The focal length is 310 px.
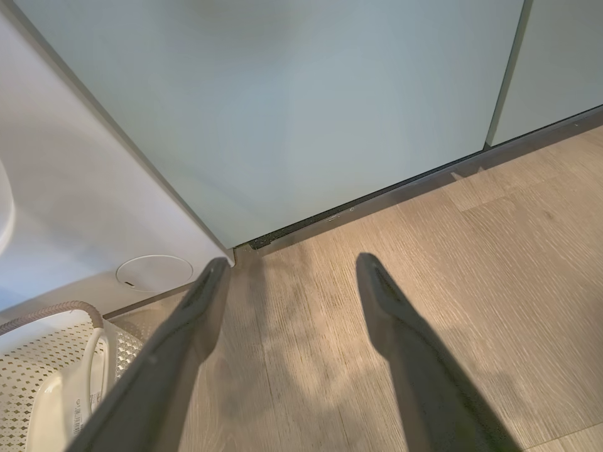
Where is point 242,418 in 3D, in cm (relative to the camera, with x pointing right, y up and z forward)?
(-8.2, -26.6, 41.7)

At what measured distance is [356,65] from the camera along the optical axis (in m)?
0.297

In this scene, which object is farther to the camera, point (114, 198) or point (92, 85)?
point (114, 198)

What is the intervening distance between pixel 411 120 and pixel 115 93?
316mm

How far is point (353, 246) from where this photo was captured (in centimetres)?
52.0

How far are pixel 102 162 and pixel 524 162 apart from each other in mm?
630

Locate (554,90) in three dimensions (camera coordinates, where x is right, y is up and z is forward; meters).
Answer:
(0.329, 0.176, 0.392)

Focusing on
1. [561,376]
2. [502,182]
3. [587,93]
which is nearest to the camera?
[561,376]

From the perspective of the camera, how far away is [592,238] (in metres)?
0.434

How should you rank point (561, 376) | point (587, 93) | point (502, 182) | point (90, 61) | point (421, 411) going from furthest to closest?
point (502, 182)
point (587, 93)
point (561, 376)
point (90, 61)
point (421, 411)

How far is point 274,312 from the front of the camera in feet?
1.606

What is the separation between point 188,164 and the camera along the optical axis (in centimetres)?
33.2

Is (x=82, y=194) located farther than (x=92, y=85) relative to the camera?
Yes

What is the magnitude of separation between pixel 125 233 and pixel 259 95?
249 millimetres

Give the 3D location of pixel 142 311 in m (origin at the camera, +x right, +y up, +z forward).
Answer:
(-0.289, -0.156, 0.549)

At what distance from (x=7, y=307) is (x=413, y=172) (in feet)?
2.119

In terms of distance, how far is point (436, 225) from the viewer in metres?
0.503

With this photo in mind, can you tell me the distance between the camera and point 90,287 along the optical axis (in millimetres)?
456

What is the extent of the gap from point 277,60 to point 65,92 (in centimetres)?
18.1

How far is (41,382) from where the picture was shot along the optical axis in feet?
1.664

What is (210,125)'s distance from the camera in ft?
0.995

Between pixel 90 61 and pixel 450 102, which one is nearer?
pixel 90 61

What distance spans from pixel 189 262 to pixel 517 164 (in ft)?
1.885
